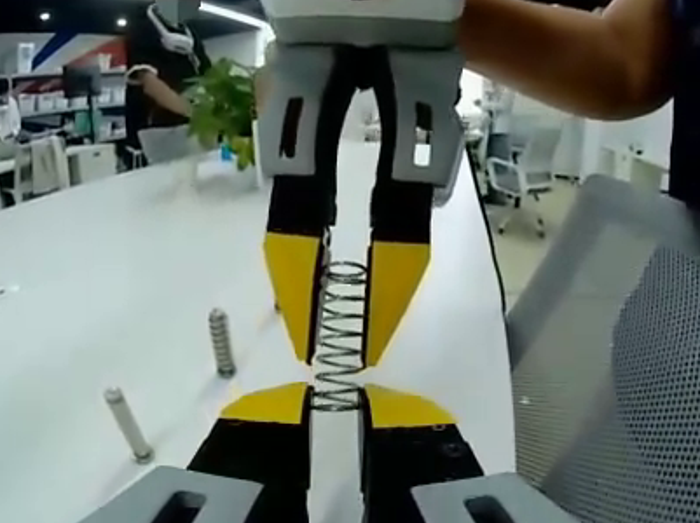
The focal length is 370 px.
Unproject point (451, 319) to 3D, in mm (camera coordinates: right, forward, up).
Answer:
(99, 350, -59)

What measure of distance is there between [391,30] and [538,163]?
3195mm

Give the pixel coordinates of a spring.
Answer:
(343, 325)

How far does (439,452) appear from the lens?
7.2cm

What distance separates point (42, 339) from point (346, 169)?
94.3cm

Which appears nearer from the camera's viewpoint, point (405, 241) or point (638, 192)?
point (405, 241)

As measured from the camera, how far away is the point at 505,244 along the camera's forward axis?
261.5 centimetres

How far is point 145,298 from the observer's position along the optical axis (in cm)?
36.8

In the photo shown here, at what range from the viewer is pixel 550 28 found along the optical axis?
0.21 metres

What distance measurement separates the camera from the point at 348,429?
0.748 feet

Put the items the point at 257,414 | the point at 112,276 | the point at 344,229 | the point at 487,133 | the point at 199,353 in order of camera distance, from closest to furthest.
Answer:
the point at 257,414, the point at 199,353, the point at 112,276, the point at 344,229, the point at 487,133

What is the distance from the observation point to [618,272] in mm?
236

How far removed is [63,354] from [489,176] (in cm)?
341.3

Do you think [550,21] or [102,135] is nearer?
[550,21]

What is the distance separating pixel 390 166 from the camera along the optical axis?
130 mm

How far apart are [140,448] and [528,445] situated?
27.9 cm

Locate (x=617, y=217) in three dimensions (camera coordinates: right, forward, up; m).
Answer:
(0.223, 0.248, 0.029)

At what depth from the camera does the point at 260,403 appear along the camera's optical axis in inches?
3.72
